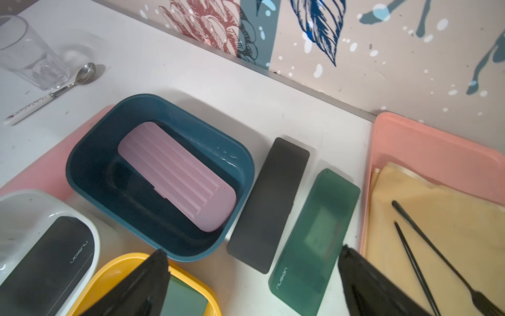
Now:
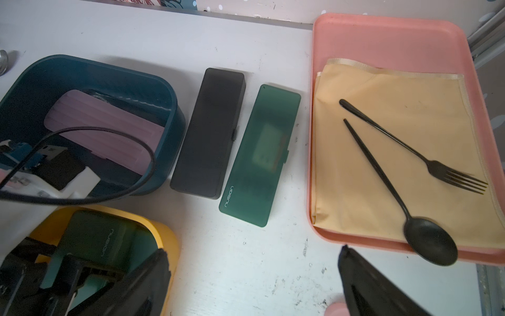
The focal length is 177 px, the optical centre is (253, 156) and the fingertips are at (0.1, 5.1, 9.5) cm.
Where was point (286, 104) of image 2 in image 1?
[346, 194]
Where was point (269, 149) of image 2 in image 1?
[323, 235]
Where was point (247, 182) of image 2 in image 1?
[299, 265]
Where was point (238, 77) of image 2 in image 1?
[304, 154]
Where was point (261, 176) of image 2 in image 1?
[313, 262]
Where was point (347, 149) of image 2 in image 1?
[396, 255]
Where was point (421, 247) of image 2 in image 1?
out of view
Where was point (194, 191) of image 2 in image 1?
[249, 261]
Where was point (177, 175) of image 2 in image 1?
[235, 239]
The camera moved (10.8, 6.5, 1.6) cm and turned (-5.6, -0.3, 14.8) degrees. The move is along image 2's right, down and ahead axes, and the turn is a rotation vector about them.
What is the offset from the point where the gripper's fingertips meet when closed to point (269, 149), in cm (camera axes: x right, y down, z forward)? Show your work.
In image 1: (323, 235)
Lens distortion: small
Without the rotation = (323, 235) rotated by (5.6, 0.3, -14.8) degrees = (337, 196)
Parallax in x = 337 − 269 = 68 px
Pixels from centre = 337 − 253 = 84 px
Depth = (focal length × move right − pixels from centre × move ahead) / parallax = (177 × 10.8 − 84 × 1.6) / 68 = (1911.6 − 134.4) / 68 = 1777.2 / 68 = 26.1 cm
Right of the camera ≈ 2.5 cm
Down from the camera ≈ -0.9 cm
Offset = (right, down, depth) − fingertips = (2.5, -0.9, 26.1) − (0.1, 5.1, 9.5) = (2.4, -6.0, 16.6) cm
Would closing now pinch that exact spot? no
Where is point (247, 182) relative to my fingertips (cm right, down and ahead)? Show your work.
In image 1: (299, 265)
Lens distortion: small
Without the rotation = (299, 265) rotated by (5.6, 0.3, -14.8) degrees = (321, 228)
Parallax in x = 321 − 247 = 74 px
Pixels from centre = 321 − 253 = 68 px
Depth = (focal length × move right − pixels from centre × move ahead) / parallax = (177 × 10.8 − 68 × 1.6) / 74 = (1911.6 − 108.8) / 74 = 1802.8 / 74 = 24.4 cm
Right of the camera ≈ -0.8 cm
Down from the camera ≈ 3.3 cm
Offset = (right, down, depth) − fingertips = (-0.8, 3.3, 24.4) − (0.1, 5.1, 9.5) = (-0.9, -1.8, 14.9) cm
Would closing now pinch that exact spot? no
